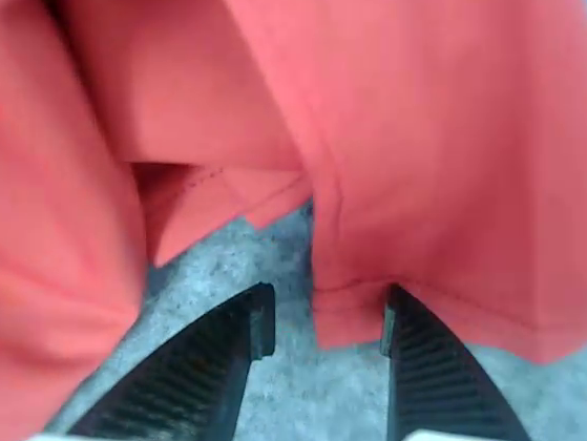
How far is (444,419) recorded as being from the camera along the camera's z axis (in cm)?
8.4

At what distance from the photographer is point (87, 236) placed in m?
0.109

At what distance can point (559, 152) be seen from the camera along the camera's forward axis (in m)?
0.112

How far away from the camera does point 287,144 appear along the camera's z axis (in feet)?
0.365

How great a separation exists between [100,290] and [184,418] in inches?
1.78

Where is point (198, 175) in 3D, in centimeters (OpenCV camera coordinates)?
(-2.2, -1.1, 11.3)

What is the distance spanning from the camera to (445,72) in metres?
0.112

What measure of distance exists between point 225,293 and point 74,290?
36mm

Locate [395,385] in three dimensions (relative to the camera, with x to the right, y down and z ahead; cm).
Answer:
(2.0, 3.2, 9.2)

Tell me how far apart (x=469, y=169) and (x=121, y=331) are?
96 mm

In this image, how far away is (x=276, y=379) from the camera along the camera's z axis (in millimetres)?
132

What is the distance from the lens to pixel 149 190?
0.113 m

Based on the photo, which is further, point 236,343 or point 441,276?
point 441,276

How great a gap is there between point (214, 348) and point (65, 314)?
4.3cm

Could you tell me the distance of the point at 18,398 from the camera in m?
0.116

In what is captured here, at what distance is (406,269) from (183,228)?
0.189ft

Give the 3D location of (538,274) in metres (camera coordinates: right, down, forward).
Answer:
(0.062, 0.014, 0.119)

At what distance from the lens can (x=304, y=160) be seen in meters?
0.111

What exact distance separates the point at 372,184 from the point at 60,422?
0.352ft
